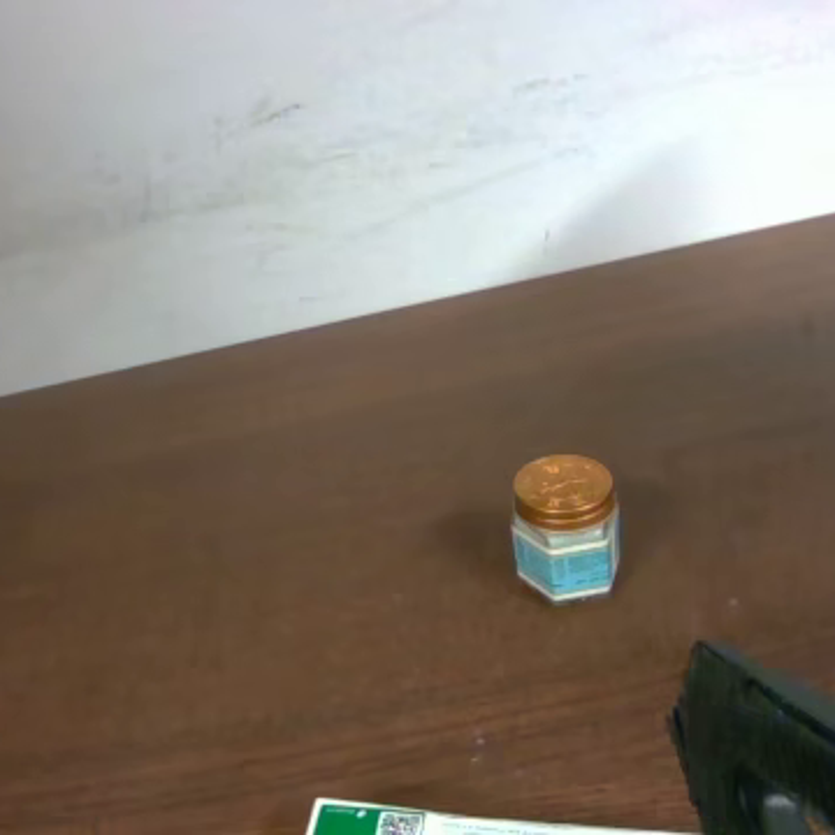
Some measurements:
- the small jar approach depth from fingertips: 17.7 cm
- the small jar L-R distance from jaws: Right by 9.9 cm
